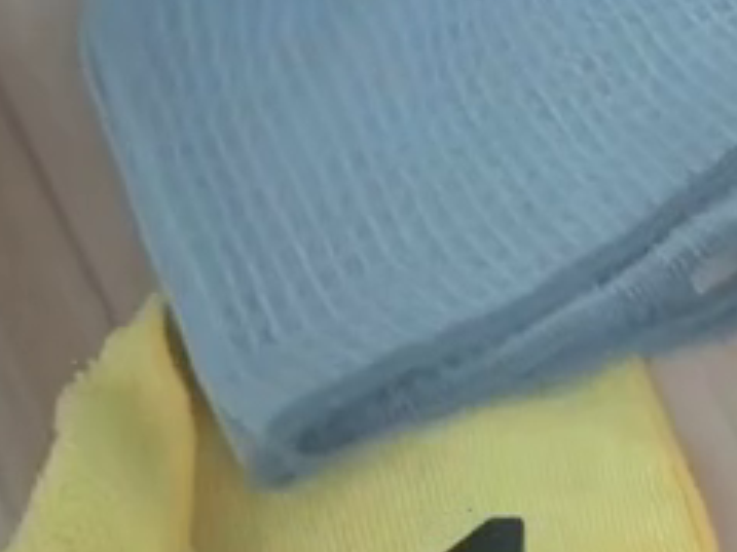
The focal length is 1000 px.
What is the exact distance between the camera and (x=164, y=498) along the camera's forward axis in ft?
0.720

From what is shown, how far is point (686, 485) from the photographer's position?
0.243 metres

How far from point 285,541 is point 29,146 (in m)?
0.117

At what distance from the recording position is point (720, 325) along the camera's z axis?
10.47 inches

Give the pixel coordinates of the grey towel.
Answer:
(451, 103)

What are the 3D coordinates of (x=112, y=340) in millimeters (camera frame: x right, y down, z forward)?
(-57, 16, 247)

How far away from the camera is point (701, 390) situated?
0.260 meters

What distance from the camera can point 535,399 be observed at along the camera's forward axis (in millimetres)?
247

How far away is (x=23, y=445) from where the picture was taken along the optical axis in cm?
24.7

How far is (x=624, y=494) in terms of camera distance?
0.782ft

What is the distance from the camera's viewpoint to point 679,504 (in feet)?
0.786

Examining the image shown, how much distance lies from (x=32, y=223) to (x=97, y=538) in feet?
0.286

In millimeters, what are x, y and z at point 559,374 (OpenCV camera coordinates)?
(49, 25, 248)
